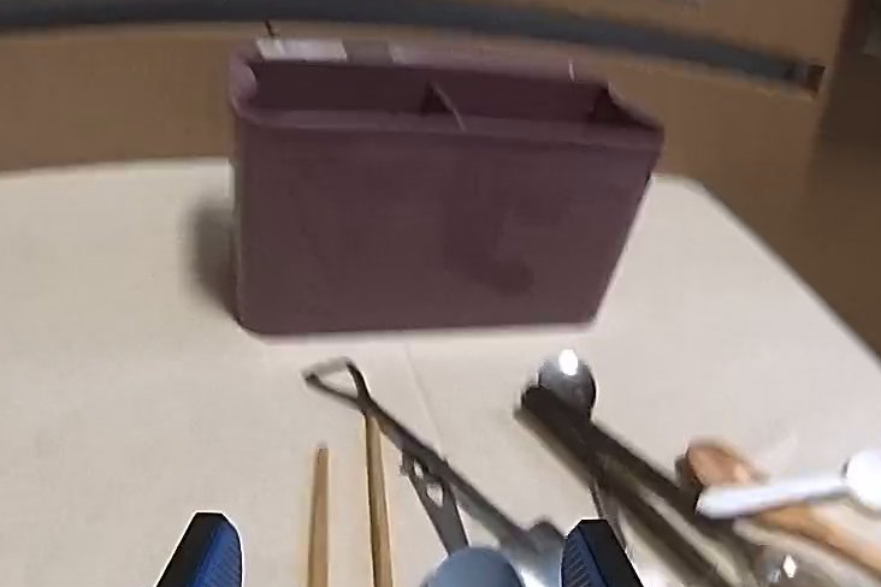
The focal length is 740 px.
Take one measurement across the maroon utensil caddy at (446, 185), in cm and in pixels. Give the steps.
Physical size ≈ 12.7 cm
Edge pixels: (446, 65), (446, 327)
Size in pixels = 327 - 65 = 262 px
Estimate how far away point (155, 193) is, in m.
0.409
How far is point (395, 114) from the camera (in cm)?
34.4
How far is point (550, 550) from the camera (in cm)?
24.9
